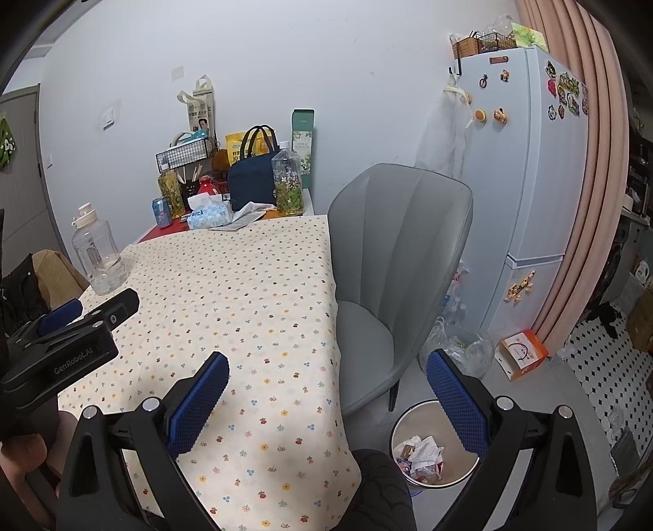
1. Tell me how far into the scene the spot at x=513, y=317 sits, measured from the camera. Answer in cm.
97 centimetres
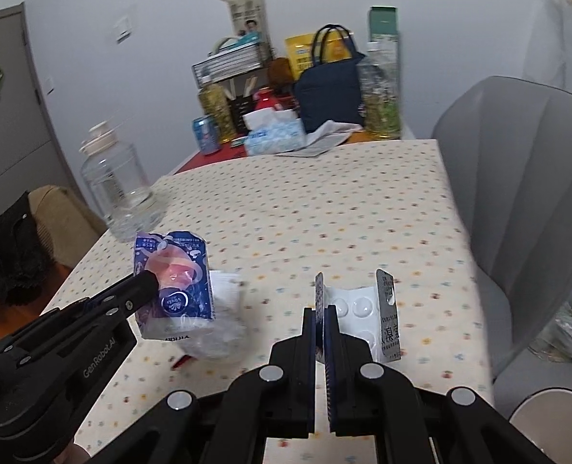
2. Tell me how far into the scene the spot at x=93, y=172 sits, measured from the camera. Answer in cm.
45 centimetres
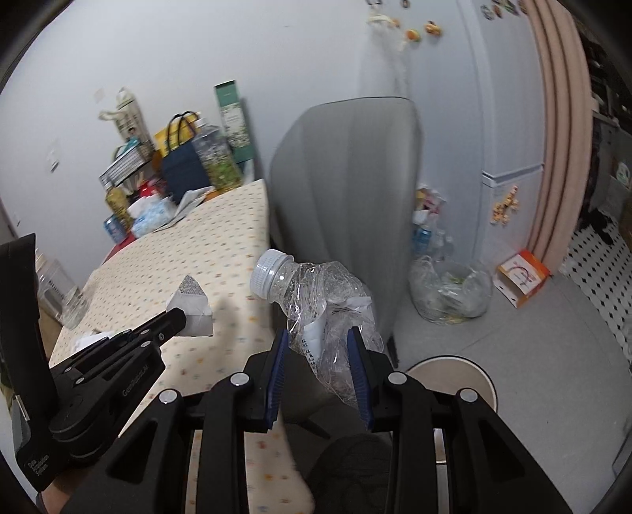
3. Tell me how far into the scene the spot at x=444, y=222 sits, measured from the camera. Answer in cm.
104 centimetres
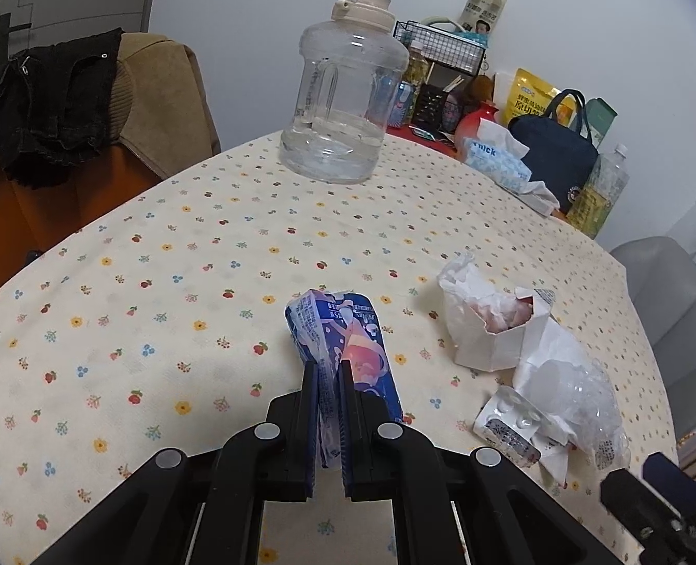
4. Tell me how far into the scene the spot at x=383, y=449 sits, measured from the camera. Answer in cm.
7 centimetres
